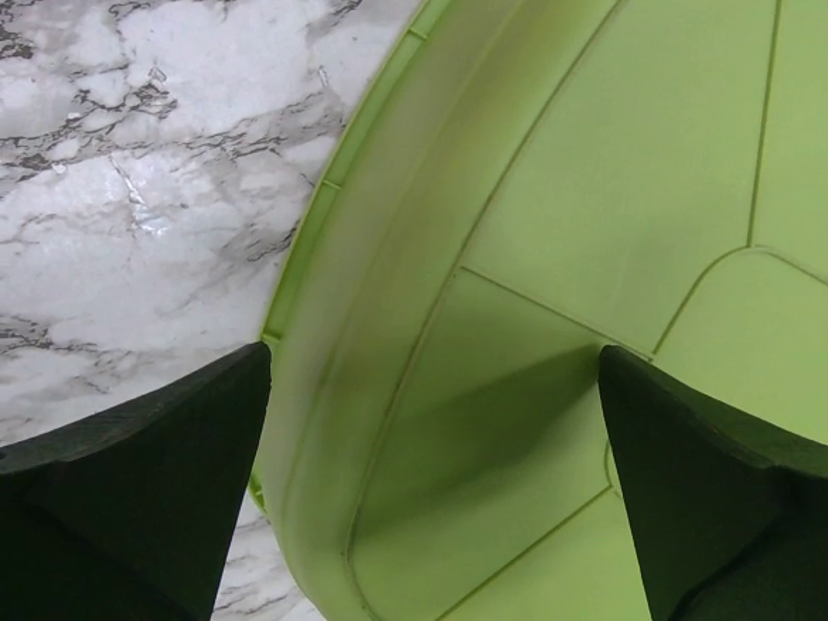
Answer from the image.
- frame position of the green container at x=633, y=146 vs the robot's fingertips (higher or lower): Higher
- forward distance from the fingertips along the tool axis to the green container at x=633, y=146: 0.03 m
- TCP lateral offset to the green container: Right: 0.05 m
